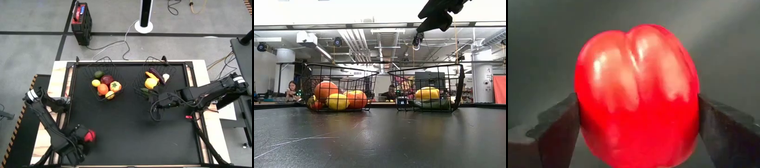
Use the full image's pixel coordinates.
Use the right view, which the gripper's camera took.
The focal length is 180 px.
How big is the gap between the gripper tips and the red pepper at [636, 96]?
It's 2.3 cm.
